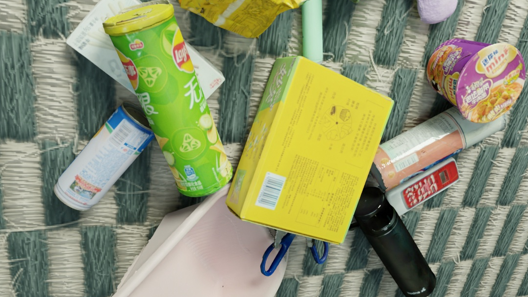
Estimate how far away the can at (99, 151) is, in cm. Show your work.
Edge pixels: (144, 113), (65, 204)
Real size across the view ≈ 14.4 cm
Size in the image = √((144 − 65)² + (204 − 113)²) = 121 px
Focal length ≈ 450 px
Depth = focal length × real size ÷ size in the image = 450 × 14.4 ÷ 121 = 53.6 cm
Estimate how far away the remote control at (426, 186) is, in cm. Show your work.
Edge pixels: (390, 204), (457, 168)
Real size across the view ≈ 12.9 cm
Size in the image = √((457 − 390)² + (204 − 168)²) = 76 px
Depth = focal length × real size ÷ size in the image = 450 × 12.9 ÷ 76 = 76.4 cm
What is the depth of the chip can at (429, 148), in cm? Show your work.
Edge pixels: (371, 184), (504, 114)
Real size across the view ≈ 23.1 cm
Size in the image = √((504 − 371)² + (184 − 114)²) = 150 px
Depth = focal length × real size ÷ size in the image = 450 × 23.1 ÷ 150 = 69.3 cm
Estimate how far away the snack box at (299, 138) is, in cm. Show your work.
Edge pixels: (335, 71), (279, 230)
Real size across the view ≈ 22.0 cm
Size in the image = √((335 − 279)² + (230 − 71)²) = 169 px
Depth = focal length × real size ÷ size in the image = 450 × 22.0 ÷ 169 = 58.6 cm
